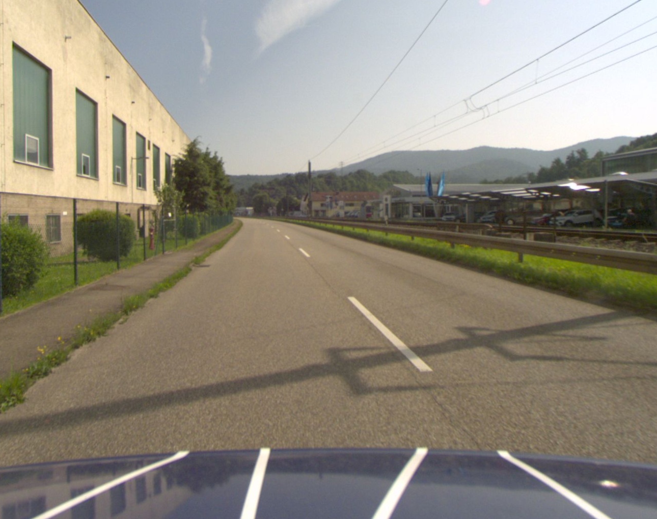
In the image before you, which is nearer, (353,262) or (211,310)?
(211,310)

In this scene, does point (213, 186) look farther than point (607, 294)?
Yes

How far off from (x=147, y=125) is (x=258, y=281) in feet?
87.3

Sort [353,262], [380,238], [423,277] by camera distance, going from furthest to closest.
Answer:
[380,238] > [353,262] > [423,277]

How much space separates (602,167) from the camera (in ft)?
205

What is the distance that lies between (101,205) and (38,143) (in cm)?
686

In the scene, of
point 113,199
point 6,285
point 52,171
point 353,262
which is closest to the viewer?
point 6,285

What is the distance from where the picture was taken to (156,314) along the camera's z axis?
777 centimetres

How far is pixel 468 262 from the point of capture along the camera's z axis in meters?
13.1

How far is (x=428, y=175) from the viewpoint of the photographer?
244 feet

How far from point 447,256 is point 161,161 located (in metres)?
31.0

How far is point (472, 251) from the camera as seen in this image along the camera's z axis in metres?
15.0

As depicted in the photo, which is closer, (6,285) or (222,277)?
(6,285)

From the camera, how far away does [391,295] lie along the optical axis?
9.26 m

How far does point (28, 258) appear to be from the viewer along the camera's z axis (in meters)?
7.65

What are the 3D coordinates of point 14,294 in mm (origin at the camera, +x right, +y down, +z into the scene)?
(-5594, 640, 7599)

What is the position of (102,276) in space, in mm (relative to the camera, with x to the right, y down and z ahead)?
(-5794, 432, 11161)

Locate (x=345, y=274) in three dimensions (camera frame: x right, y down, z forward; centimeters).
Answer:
(31, 35, 1238)

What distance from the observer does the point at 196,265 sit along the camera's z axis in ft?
47.3

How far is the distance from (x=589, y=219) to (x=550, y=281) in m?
38.5

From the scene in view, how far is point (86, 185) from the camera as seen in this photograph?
66.2ft

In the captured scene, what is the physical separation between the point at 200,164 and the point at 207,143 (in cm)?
206

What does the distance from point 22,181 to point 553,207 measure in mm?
50231
